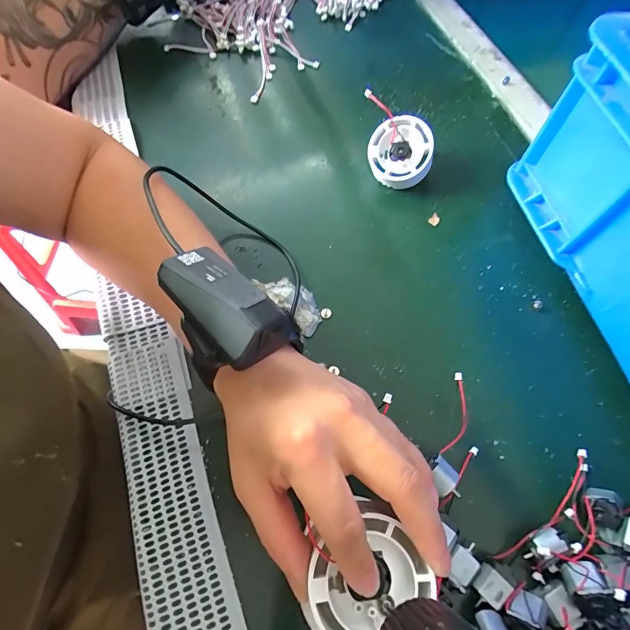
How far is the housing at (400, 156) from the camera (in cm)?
33.9
